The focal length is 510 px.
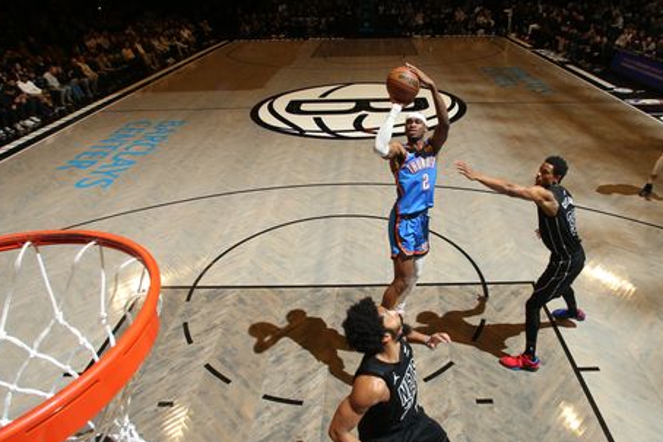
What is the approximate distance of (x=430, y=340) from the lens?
11.1ft

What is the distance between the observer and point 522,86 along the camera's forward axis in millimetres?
14036

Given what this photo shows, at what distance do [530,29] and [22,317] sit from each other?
20.7 meters

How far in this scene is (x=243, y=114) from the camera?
12.6 m

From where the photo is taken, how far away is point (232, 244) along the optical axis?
6.81m

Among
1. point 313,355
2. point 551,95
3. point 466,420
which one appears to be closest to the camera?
point 466,420

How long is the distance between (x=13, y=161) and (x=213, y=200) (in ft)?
16.1

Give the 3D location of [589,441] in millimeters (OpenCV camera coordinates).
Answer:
(1971, 1681, 3723)

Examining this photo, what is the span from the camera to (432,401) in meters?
4.16

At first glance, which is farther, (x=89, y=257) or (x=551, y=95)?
(x=551, y=95)

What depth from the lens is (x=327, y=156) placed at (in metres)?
9.60

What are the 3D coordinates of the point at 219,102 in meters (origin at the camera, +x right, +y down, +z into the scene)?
(-2.87, -3.10, 13.77)

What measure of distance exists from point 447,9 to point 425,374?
24.8 metres

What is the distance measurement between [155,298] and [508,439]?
290 cm

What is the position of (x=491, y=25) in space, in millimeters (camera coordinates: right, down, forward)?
(7649, -9283, 23674)

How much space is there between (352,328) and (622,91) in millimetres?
13798

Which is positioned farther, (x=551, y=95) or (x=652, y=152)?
(x=551, y=95)

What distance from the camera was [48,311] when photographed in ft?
19.2

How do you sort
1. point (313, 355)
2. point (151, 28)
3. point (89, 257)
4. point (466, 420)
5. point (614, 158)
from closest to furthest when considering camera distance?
point (466, 420) → point (313, 355) → point (89, 257) → point (614, 158) → point (151, 28)

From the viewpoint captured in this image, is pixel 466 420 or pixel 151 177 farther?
pixel 151 177

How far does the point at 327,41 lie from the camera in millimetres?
23560

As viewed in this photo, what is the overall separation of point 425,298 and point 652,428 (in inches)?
92.6

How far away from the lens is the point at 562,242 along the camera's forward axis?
13.5ft
